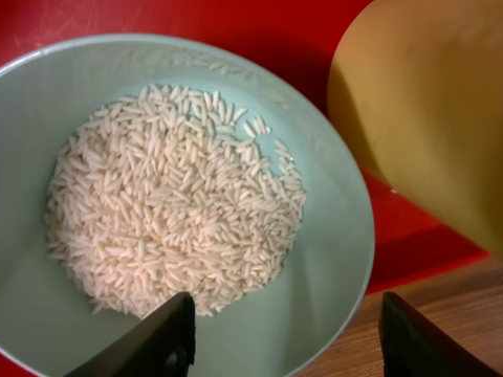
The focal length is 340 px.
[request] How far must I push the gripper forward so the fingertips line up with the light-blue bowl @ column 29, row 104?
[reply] 1.6 cm.
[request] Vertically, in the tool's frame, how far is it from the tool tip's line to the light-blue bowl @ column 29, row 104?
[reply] Up by 5.4 cm.
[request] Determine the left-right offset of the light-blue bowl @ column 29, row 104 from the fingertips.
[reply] Left by 6.6 cm.
